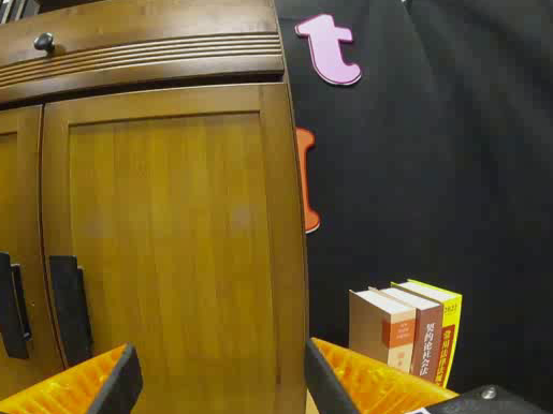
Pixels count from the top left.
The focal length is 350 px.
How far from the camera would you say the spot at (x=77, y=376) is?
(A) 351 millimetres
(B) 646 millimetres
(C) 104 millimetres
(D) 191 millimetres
C

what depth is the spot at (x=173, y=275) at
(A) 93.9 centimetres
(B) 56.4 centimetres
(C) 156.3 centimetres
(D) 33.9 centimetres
D

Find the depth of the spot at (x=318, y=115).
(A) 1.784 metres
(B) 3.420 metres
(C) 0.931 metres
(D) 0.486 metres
C

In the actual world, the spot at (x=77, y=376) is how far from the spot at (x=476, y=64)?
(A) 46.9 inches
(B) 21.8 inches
A

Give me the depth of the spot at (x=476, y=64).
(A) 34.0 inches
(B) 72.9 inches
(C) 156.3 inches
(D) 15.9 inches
A

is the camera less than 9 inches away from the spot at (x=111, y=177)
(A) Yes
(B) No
B

